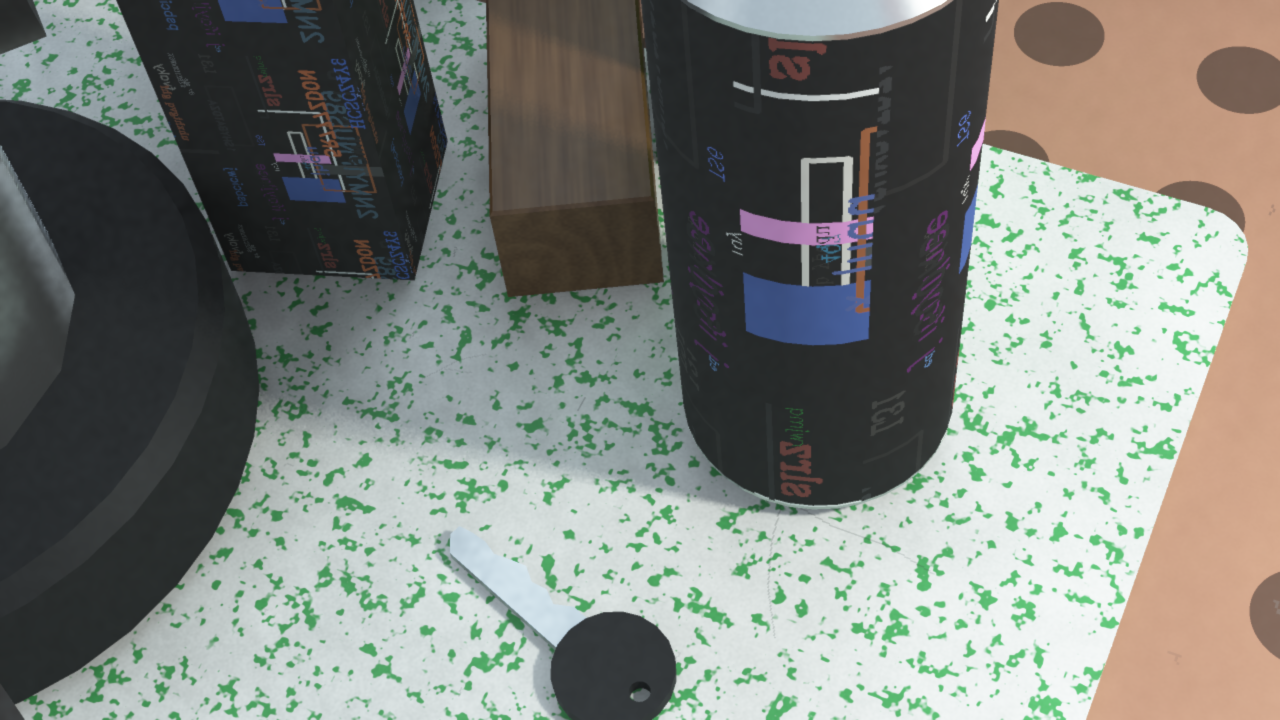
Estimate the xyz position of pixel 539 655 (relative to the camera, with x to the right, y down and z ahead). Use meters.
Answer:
(-0.019, 0.055, 0.341)

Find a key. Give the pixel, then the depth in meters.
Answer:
(580, 643), 0.339 meters

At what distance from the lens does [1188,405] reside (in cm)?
36.1

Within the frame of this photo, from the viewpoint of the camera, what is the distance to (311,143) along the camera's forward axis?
1.178 feet

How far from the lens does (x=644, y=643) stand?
338 mm

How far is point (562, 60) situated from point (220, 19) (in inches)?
3.19

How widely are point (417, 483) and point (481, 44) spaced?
0.119 meters

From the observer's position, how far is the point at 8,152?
0.376 metres

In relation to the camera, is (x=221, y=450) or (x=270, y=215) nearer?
(x=221, y=450)

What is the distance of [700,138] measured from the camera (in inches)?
10.81

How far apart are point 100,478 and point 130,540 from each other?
0.49 inches

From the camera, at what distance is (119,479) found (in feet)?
1.078

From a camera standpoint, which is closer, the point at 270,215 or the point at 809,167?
the point at 809,167

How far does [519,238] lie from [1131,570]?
0.135 m

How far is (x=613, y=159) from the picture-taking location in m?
0.371

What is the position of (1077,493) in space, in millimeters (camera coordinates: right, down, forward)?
(83, 25, 352)

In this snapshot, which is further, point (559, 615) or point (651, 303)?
point (651, 303)

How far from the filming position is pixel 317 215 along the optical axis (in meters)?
0.378
